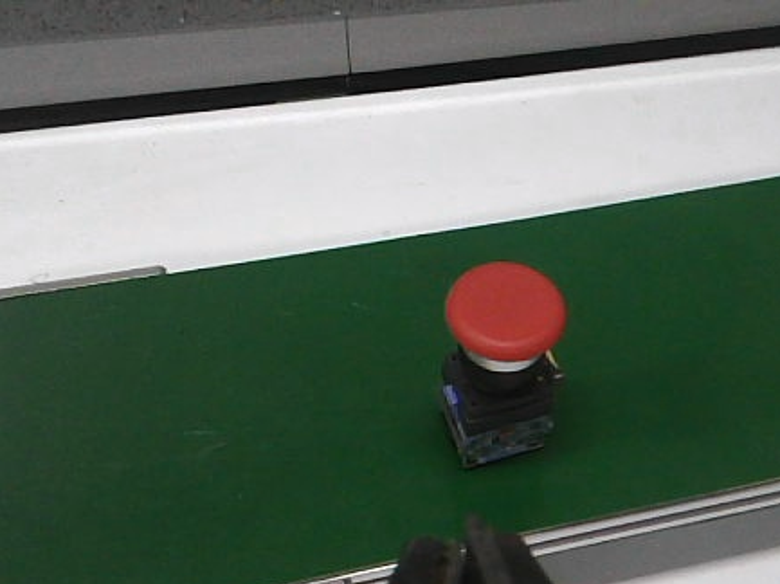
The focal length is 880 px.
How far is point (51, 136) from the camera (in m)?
0.51
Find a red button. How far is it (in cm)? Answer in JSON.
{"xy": [503, 307], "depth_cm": 26.0}
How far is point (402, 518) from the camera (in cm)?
31.6
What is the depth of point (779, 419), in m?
0.34
